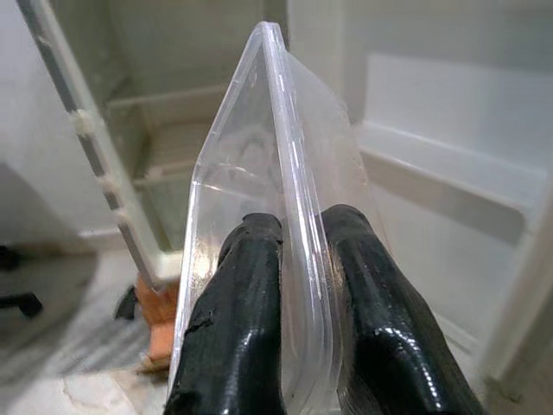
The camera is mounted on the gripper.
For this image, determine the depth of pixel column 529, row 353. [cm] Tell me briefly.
45.0 cm, roughly.
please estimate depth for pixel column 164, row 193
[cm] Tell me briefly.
Maybe 82.3 cm.
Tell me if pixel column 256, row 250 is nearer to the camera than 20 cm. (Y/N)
Y
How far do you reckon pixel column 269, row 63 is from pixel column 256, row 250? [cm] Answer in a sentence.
My estimate is 8.0 cm.
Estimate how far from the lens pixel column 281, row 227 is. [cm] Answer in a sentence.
The camera is 8.6 cm from pixel column 281, row 227.
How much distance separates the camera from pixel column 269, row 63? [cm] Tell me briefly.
Roughly 12.5 cm from the viewpoint.
